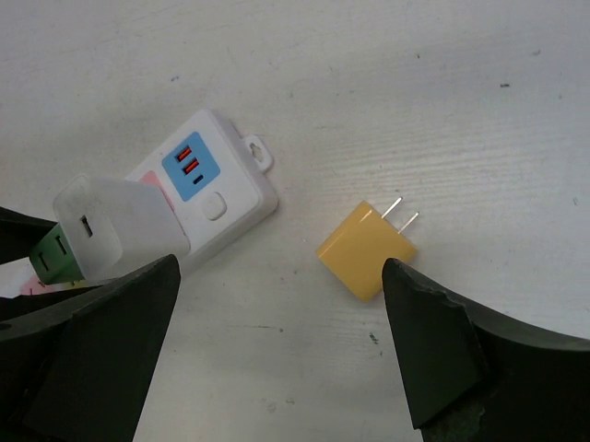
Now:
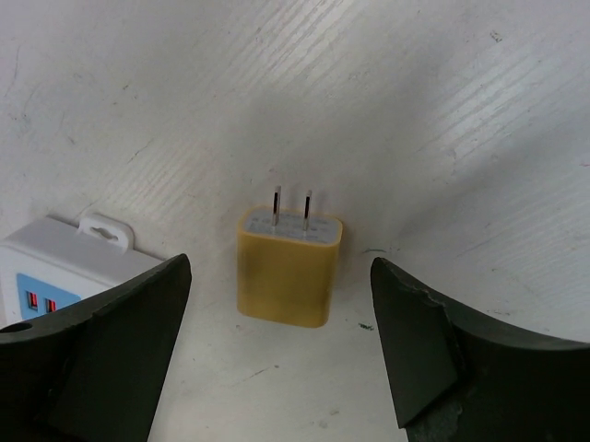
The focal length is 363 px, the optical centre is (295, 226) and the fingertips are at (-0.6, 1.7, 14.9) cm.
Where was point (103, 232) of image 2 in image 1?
[256, 151]
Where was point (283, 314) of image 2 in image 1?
[347, 274]
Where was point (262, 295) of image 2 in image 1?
[345, 251]
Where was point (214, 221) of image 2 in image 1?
[335, 196]
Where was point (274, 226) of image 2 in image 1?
[386, 213]
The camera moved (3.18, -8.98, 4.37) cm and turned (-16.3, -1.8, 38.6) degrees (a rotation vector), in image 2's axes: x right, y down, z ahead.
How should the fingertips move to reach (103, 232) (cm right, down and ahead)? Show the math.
Same point in image 1: (256, 151)
Lens distortion: small
Corrected for the turn = (256, 151) rotated by (16.3, 1.8, -38.6) degrees = (187, 85)
Shift in y = 85 − 232 = -147 px
Pixels from centre = 85 − 226 = -141 px
Depth = (focal length × move down − pixels from centre × move ahead) / shift = (363 × (-8.98) − (-141) × 4.37) / (-147) = (-3259.74 − (-616.17)) / (-147) = -2643.57 / (-147) = 18.0 cm
Right of the camera = (x − centre x) × depth / focal length = (103 − 295) × 18.0 / 363 = -9.5 cm
Down from the camera = (y − centre y) × depth / focal length = (232 − 226) × 18.0 / 363 = 0.3 cm
From the fingertips = (right, down, depth) − fingertips = (-9.5, 0.3, 18.0) − (-0.6, 1.7, 14.9) = (-8.9, -1.4, 3.1) cm
Between the fingers? no
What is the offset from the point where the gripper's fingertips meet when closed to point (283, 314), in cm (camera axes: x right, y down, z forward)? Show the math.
Same point in image 1: (347, 274)
Lens distortion: small
Corrected for the turn = (347, 274) rotated by (16.3, 1.8, -38.6) degrees = (344, 130)
Shift in y = 130 − 314 = -184 px
Pixels from centre = 130 − 226 = -96 px
Depth = (focal length × move down − pixels from centre × move ahead) / shift = (363 × (-8.98) − (-96) × 4.37) / (-184) = (-3259.74 − (-419.52)) / (-184) = -2840.22 / (-184) = 15.4 cm
Right of the camera = (x − centre x) × depth / focal length = (283 − 295) × 15.4 / 363 = -0.5 cm
Down from the camera = (y − centre y) × depth / focal length = (314 − 226) × 15.4 / 363 = 3.7 cm
From the fingertips = (right, down, depth) − fingertips = (-0.5, 3.7, 15.4) − (-0.6, 1.7, 14.9) = (0.1, 2.0, 0.5) cm
Between the fingers? maybe
